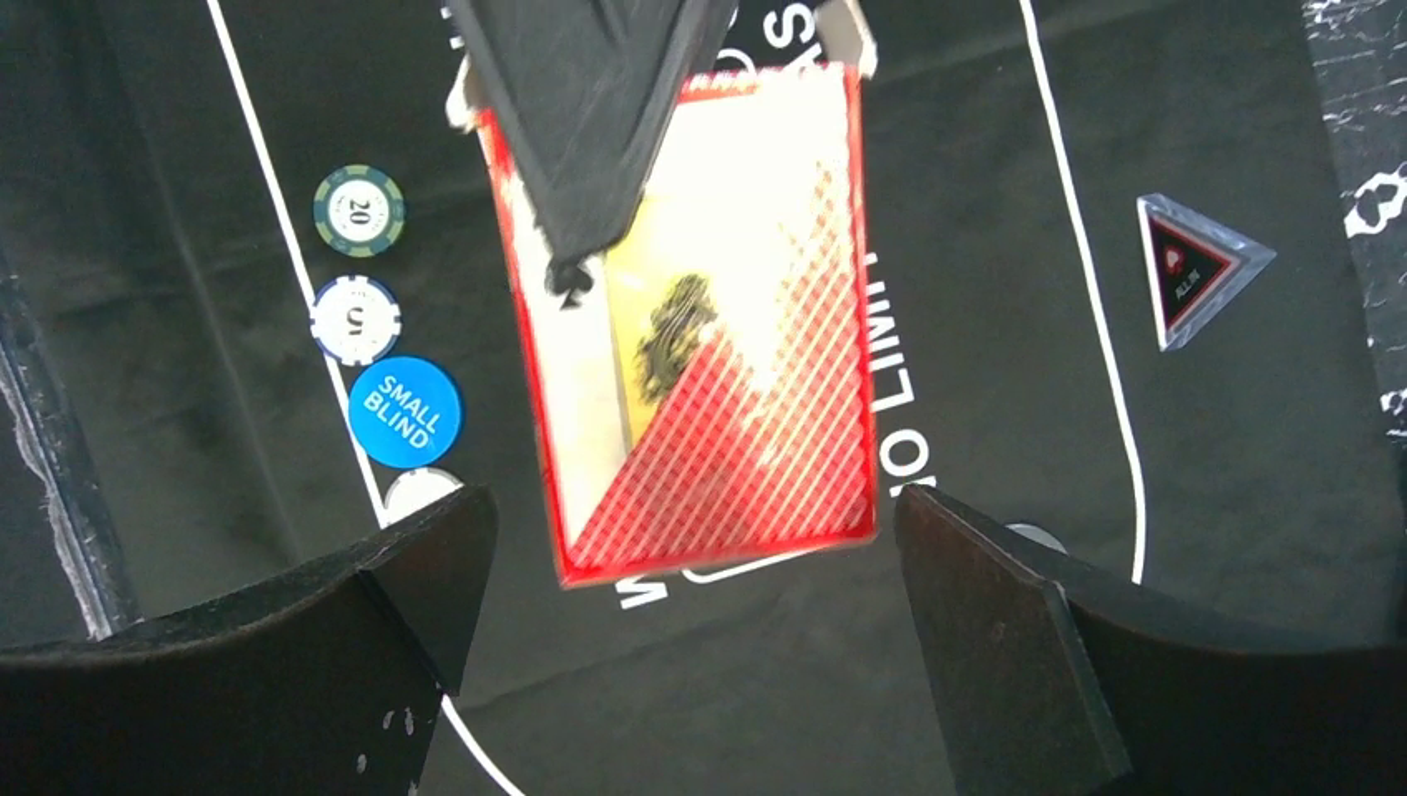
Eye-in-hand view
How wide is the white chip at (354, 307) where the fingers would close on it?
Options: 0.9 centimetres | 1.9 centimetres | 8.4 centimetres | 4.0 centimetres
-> 4.0 centimetres
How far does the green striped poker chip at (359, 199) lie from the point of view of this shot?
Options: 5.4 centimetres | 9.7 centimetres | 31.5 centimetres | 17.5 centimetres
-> 31.5 centimetres
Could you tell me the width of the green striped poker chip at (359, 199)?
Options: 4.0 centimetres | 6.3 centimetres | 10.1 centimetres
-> 4.0 centimetres
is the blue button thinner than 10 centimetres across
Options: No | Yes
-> Yes
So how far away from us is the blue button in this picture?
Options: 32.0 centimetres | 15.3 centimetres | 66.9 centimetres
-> 32.0 centimetres
